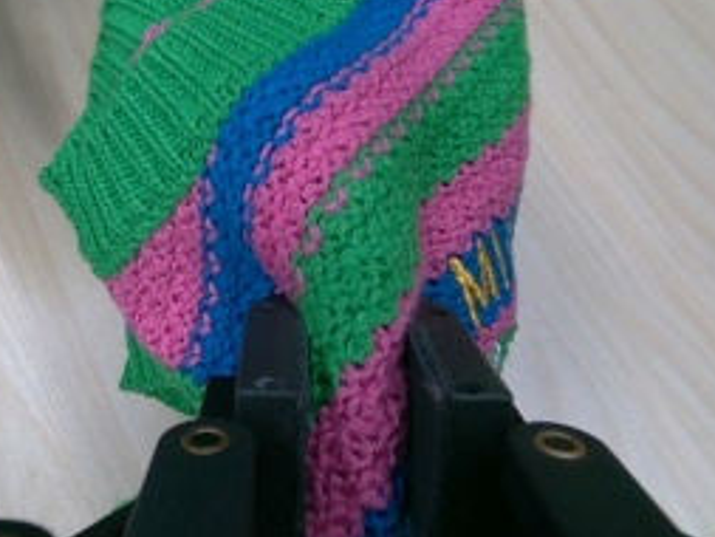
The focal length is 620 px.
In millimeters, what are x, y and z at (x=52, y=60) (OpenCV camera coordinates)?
(-138, -94, 267)

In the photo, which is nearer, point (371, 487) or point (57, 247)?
point (371, 487)

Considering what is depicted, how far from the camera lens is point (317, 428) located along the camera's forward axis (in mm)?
85

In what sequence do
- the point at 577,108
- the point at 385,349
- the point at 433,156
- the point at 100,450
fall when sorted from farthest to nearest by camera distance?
the point at 577,108
the point at 100,450
the point at 433,156
the point at 385,349

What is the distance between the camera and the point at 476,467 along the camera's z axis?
0.074 m

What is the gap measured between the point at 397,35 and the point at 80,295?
0.175 meters

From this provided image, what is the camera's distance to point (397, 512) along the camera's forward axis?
0.083 metres

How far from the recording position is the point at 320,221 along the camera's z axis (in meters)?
0.090

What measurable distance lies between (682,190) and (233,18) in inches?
8.30

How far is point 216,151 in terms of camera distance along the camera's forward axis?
0.342 feet

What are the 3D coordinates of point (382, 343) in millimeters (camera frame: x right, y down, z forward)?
(3, 11, 87)

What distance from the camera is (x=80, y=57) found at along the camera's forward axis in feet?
0.881

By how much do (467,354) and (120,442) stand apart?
16.8 cm

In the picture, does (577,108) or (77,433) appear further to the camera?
(577,108)

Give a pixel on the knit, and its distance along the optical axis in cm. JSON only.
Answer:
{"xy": [323, 170], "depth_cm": 9.2}

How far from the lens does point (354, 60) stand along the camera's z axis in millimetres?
101

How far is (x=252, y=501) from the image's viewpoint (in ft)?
0.191
